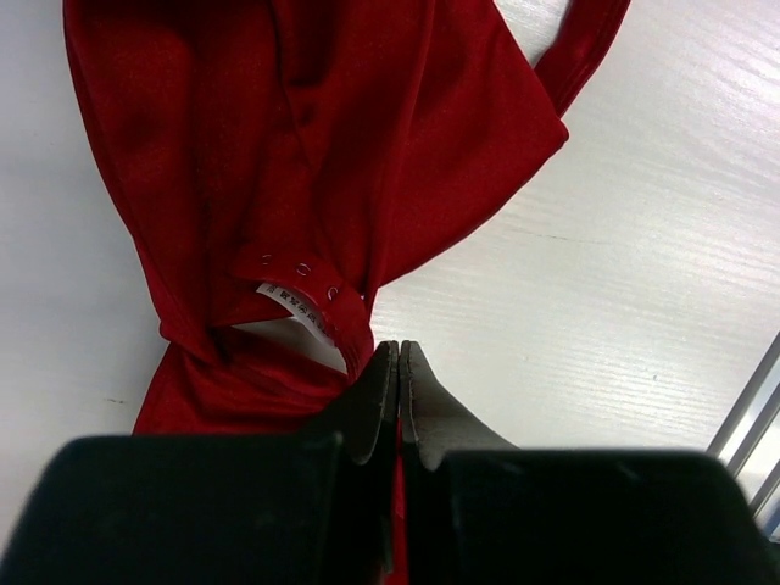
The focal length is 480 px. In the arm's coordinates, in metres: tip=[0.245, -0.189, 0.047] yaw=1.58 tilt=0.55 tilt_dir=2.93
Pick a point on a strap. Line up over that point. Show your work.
Strap: at (569, 61)
Where the gripper would land: (388, 314)
Gap right in the image ≈ 0.060 m
Gap up in the image ≈ 0.087 m
Image right, in the arm's axes = (cos(yaw), sin(yaw)) = (cos(1.58), sin(1.58)) = (-0.009, 1.000)
Image up, in the arm's axes = (-sin(yaw), cos(yaw)) = (-1.000, -0.009)
Move = gap right × image right + gap up × image up = 0.060 × (-0.009, 1.000) + 0.087 × (-1.000, -0.009) = (-0.088, 0.059) m
New position = tip + move = (0.245, -0.189) + (-0.088, 0.059) = (0.157, -0.130) m
Distance to move = √((-0.088)² + 0.059²) = 0.106 m
Already lined up (within 0.02 m)? 0.106 ≥ 0.02, so no
